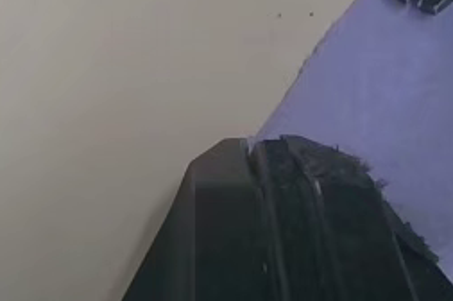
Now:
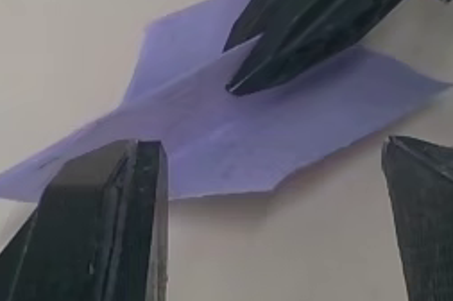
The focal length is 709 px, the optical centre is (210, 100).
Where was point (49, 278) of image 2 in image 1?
on the gripper
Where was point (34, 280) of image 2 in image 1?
on the gripper
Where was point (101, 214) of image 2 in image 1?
on the gripper
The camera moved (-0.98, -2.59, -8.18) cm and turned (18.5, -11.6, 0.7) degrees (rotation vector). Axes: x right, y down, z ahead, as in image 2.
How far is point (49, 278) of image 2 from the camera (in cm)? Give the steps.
Same point in image 1: it moves with the camera, so can't triangulate
Depth ~ 6.3 cm
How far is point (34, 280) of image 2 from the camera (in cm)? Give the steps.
Same point in image 1: it moves with the camera, so can't triangulate
Depth ~ 6.3 cm
